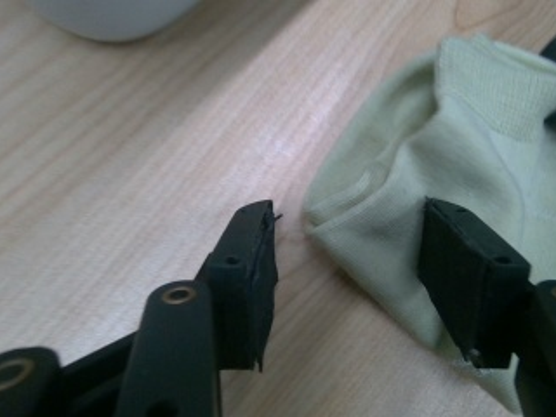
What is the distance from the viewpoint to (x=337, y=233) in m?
0.093

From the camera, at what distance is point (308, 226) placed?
116 mm

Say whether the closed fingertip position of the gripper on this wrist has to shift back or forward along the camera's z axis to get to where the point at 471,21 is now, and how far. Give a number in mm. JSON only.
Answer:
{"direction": "forward", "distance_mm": 19}

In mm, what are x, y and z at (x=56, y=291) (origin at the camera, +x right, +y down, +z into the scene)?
(-62, 23, 112)

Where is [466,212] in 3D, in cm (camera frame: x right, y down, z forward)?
(4.1, 0.1, 7.9)

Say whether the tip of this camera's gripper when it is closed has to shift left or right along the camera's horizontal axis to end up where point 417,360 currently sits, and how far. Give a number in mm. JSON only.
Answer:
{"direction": "right", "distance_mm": 22}

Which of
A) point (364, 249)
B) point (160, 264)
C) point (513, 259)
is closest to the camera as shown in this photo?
point (513, 259)

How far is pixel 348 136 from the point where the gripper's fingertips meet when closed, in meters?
0.032

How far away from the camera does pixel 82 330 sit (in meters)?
0.110

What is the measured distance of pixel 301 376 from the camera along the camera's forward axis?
10.8cm

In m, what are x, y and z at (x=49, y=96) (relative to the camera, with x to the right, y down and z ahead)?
(-0.070, -0.035, 0.123)

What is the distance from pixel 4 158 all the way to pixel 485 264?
13.2 cm

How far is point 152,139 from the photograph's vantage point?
4.75 inches

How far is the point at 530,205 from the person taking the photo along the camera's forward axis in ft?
0.338

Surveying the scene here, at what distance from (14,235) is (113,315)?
3.7 cm

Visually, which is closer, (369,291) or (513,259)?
(513,259)

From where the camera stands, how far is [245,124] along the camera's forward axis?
0.400 feet

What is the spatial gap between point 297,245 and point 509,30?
0.111 meters

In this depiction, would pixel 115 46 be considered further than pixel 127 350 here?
Yes

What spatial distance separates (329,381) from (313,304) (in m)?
0.022

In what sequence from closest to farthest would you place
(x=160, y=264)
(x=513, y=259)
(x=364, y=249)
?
(x=513, y=259), (x=364, y=249), (x=160, y=264)

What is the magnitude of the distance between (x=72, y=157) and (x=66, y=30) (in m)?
0.038

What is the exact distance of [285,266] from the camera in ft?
0.373

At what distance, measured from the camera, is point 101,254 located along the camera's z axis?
0.114 metres

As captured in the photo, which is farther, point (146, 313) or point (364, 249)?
point (364, 249)

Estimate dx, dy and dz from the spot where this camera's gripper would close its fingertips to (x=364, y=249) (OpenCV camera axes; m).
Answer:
(0.002, 0.003, -0.021)
